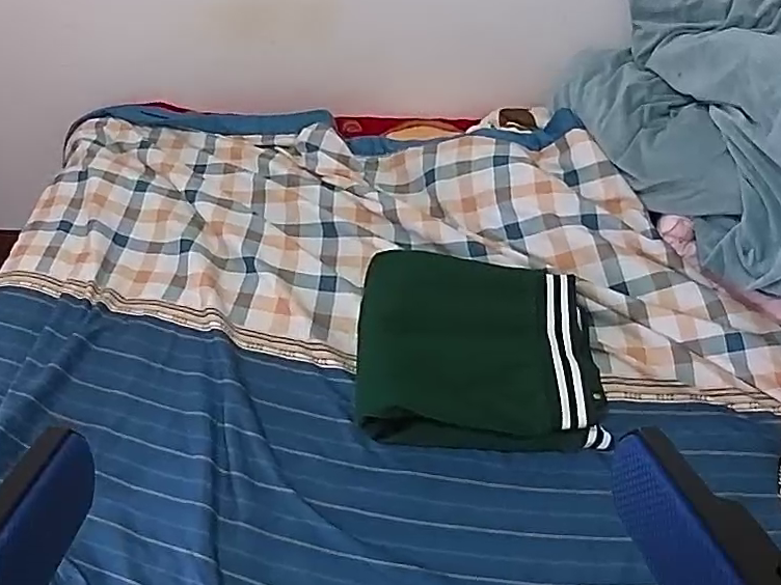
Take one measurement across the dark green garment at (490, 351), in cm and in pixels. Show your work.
Actual size ≈ 30.3 cm
Opposite edges: (358, 345), (591, 356)
Apparent size = √((591 − 358)² + (356 − 345)²) = 233 px
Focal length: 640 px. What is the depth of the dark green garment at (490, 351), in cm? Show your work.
Depth = focal length × actual size / apparent size = 640 × 30.3 / 233 = 83.2 cm
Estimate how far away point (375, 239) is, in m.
1.04
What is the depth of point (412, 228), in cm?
103.8
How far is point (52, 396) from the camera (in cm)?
81.6
